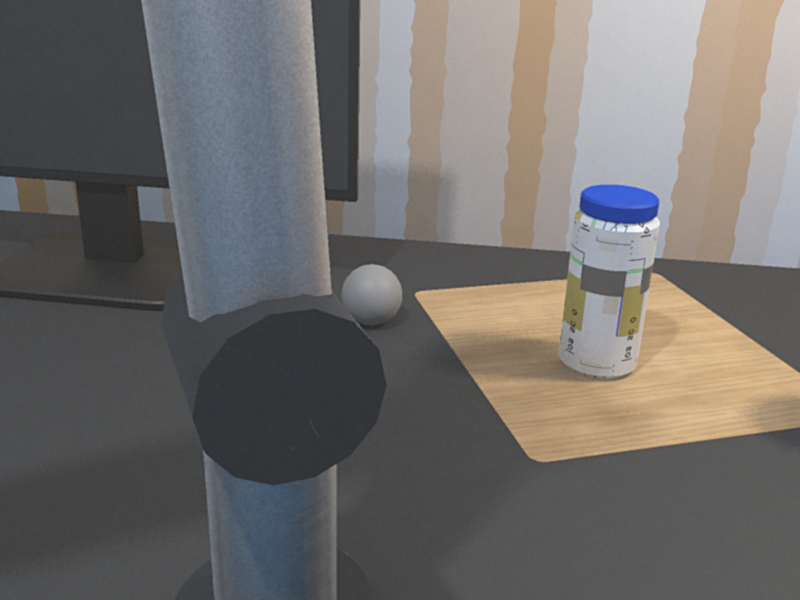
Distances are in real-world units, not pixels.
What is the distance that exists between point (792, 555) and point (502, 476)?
0.610ft

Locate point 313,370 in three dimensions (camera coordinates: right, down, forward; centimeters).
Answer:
(-3.4, 2.8, 33.8)

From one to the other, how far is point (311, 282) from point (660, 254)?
0.953m

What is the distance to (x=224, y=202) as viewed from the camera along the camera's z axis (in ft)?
1.035

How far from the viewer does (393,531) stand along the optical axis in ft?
1.758

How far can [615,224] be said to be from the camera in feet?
2.190

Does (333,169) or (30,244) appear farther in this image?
(30,244)

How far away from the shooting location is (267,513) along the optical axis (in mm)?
374

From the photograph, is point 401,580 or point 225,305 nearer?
point 225,305

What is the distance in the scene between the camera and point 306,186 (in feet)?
1.070

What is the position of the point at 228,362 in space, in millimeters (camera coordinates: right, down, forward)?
(-65, 24, 323)

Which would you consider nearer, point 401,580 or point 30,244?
point 401,580

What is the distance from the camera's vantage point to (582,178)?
1.176m

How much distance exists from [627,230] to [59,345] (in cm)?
49.2

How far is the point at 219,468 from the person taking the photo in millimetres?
372

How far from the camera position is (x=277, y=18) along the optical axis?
295 mm

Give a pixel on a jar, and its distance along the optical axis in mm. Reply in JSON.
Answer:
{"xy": [608, 280], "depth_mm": 682}

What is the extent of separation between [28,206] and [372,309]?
0.769 meters
